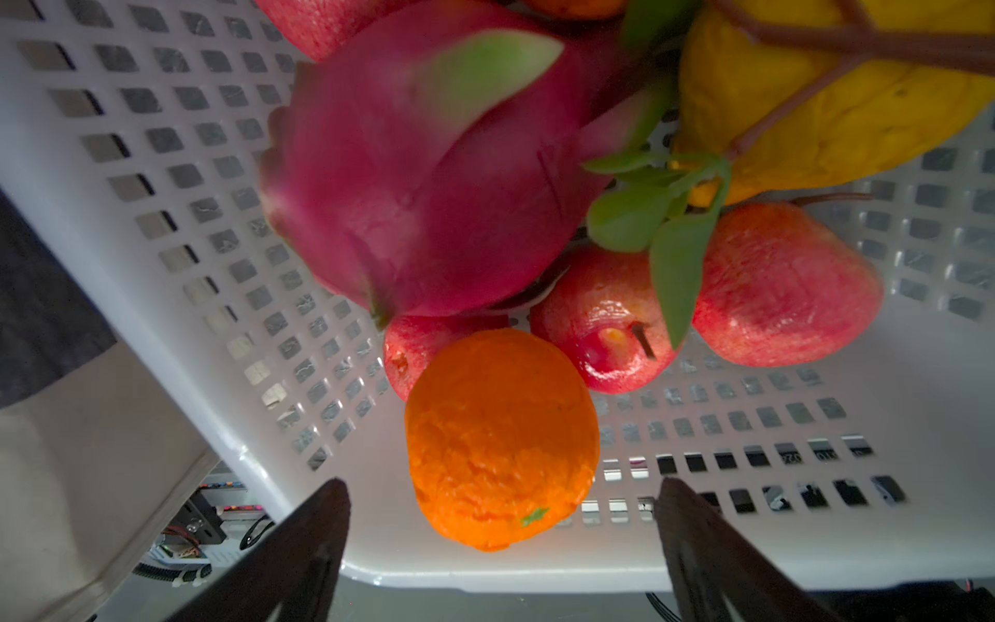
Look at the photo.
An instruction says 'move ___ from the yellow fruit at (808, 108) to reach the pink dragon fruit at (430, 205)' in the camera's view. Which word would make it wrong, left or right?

right

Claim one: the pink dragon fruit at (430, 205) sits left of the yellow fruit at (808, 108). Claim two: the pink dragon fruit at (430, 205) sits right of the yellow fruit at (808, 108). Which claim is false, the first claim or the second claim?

the second claim

